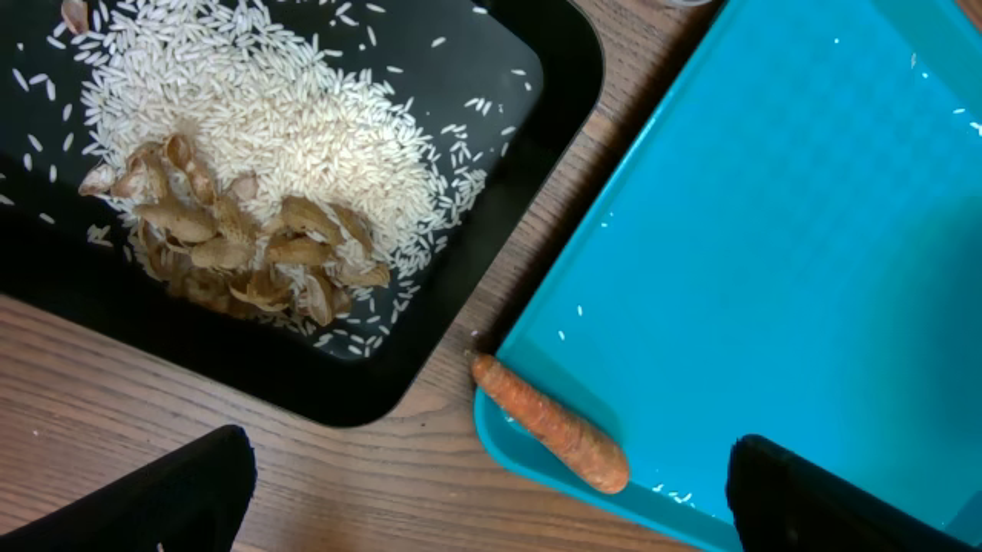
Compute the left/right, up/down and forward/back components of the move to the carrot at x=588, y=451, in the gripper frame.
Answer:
4.9 cm to the right; 11.5 cm down; 11.4 cm forward
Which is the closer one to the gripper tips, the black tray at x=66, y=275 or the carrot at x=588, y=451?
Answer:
carrot
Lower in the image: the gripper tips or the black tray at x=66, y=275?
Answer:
the gripper tips
